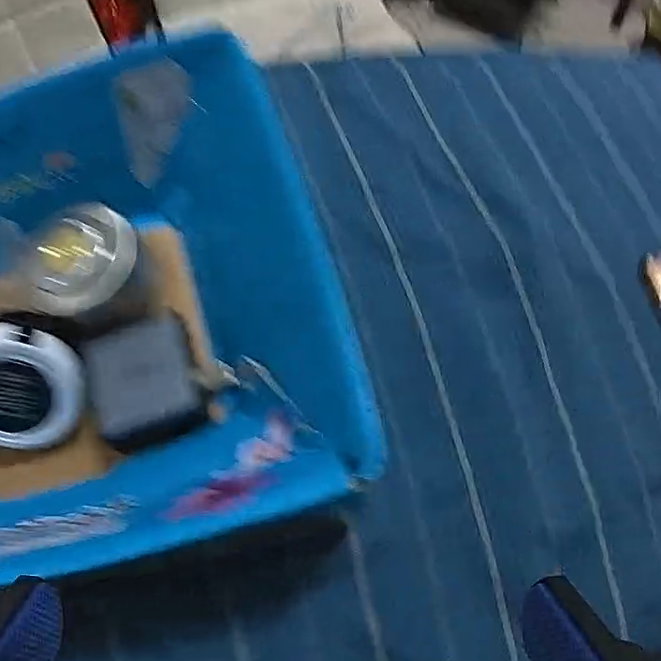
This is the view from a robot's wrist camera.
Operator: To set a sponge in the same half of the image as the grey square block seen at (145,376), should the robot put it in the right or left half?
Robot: left
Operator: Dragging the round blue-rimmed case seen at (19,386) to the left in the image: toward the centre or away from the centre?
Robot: away from the centre
